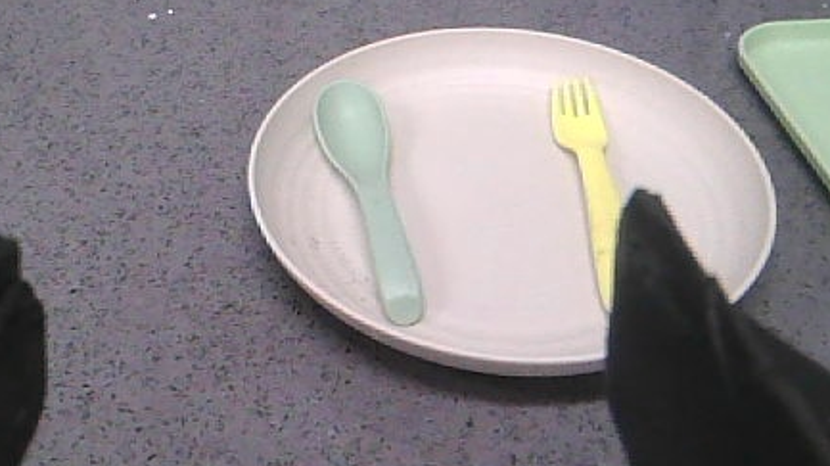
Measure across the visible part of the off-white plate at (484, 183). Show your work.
Actual size: about 21.5 cm
Edges: (252, 202), (773, 202)
Size in pixels = 773 - 252 = 521 px
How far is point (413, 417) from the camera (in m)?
0.344
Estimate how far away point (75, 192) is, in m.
0.451
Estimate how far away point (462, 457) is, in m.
0.329
